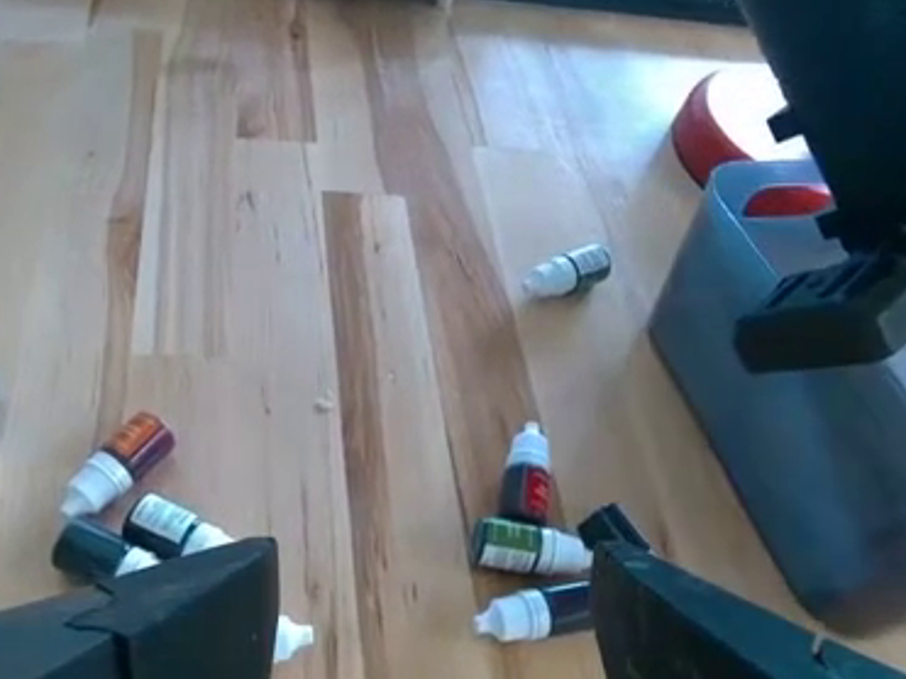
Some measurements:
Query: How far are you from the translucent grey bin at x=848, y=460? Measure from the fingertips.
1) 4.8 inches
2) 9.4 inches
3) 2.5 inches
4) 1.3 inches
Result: 2
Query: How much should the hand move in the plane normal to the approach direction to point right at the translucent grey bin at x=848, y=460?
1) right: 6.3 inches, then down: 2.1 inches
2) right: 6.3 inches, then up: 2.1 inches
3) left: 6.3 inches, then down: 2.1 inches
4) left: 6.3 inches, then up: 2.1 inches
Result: 1
